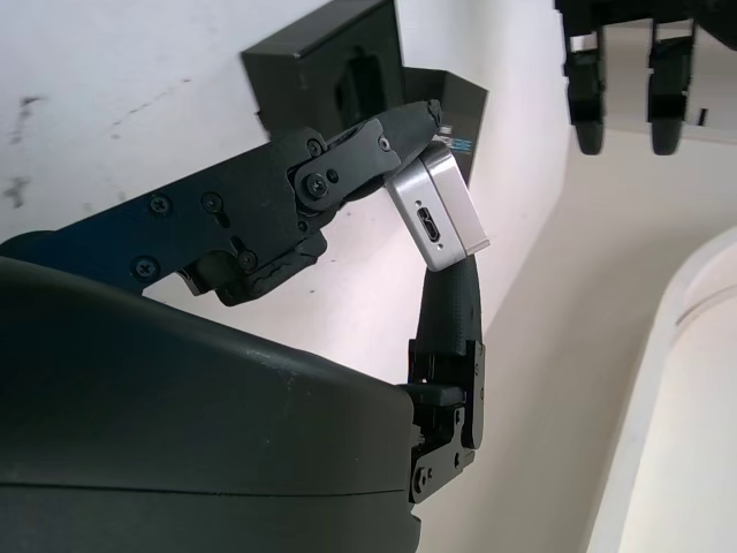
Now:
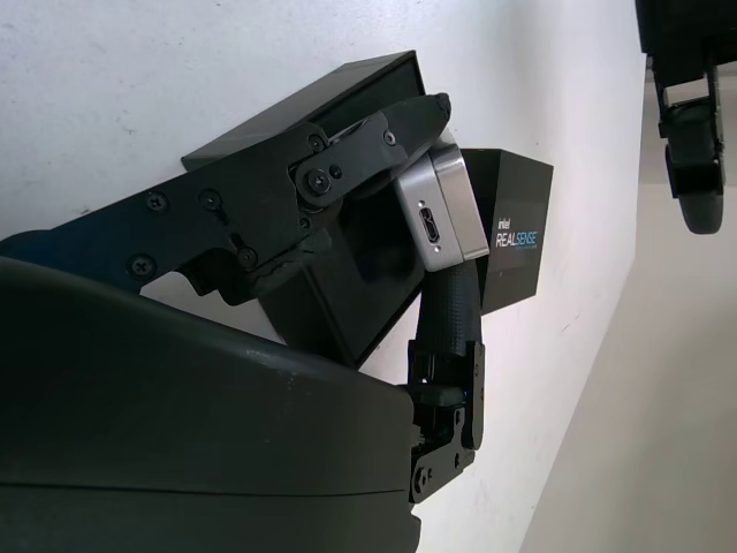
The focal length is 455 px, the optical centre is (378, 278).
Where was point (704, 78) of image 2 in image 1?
[593, 34]
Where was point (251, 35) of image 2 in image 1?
out of view
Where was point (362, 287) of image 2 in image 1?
hidden
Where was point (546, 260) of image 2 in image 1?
[481, 172]
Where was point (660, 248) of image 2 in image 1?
[590, 182]
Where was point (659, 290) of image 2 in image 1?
[583, 219]
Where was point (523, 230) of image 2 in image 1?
[460, 138]
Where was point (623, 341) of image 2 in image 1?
[547, 261]
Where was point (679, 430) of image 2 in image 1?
[580, 333]
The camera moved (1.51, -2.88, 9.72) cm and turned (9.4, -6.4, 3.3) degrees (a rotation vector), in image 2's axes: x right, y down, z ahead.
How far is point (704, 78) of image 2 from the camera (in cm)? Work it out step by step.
Match in image 1: (593, 34)
Lens distortion: small
Without the rotation = (593, 34) rotated by (-9.4, 6.4, -3.3) degrees = (627, 100)
Parallax in x = 627 − 704 = -77 px
Pixels from centre = 627 − 378 = 249 px
Depth = (focal length × move right − pixels from centre × move ahead) ÷ parallax = (455 × 1.51 − 249 × 9.72) ÷ (-77) = (687.05 − 2420.28) ÷ (-77) = -1733.23 ÷ (-77) = 22.5 cm
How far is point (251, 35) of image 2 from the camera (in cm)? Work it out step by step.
Match in image 1: out of view, so can't triangulate
Depth by eye ≈ 15.1 cm
